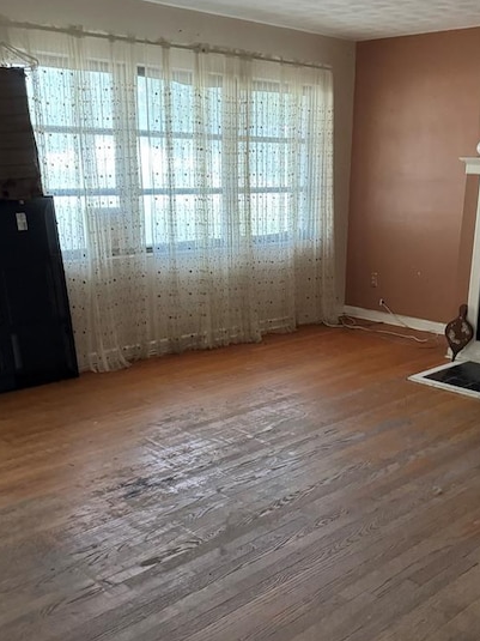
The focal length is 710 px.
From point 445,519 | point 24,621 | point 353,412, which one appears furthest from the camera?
point 353,412

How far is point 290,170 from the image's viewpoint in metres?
6.01

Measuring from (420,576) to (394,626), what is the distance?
314 mm

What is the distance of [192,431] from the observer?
391cm

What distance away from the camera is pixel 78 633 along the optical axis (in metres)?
2.25

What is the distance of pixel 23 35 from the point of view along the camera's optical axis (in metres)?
4.48

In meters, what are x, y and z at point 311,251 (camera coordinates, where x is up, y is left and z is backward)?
(0.62, -0.65, -6.37)

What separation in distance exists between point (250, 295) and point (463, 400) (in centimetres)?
212

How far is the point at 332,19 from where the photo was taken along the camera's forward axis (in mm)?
5425

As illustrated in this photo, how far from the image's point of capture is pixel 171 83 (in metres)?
5.18

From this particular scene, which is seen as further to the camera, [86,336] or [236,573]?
[86,336]

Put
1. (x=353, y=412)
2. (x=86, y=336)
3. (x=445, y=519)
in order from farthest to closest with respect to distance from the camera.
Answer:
(x=86, y=336) → (x=353, y=412) → (x=445, y=519)

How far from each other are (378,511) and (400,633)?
812 millimetres

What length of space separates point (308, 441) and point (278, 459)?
0.29 m

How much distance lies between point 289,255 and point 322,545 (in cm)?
373

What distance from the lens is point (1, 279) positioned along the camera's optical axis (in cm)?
450

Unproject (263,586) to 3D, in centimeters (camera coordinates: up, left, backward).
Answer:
(-95, -8, -246)

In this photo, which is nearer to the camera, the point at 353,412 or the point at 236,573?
the point at 236,573

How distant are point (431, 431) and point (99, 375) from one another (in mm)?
2329

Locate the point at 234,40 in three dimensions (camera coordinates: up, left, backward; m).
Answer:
(2.11, 0.04, -5.50)

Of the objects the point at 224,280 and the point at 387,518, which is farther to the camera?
the point at 224,280

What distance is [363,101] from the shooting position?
645 centimetres

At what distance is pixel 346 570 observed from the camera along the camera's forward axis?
2544 millimetres
